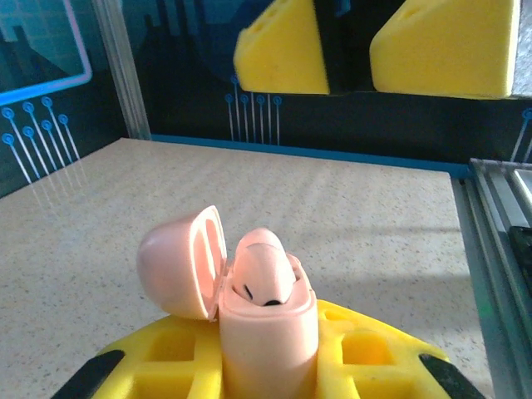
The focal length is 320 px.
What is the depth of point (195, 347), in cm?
6.4
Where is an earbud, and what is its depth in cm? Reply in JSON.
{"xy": [263, 273], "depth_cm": 6.3}
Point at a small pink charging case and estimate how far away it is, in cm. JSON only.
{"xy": [184, 266], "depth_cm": 6.0}
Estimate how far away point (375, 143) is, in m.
0.62
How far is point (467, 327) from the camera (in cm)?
28.7
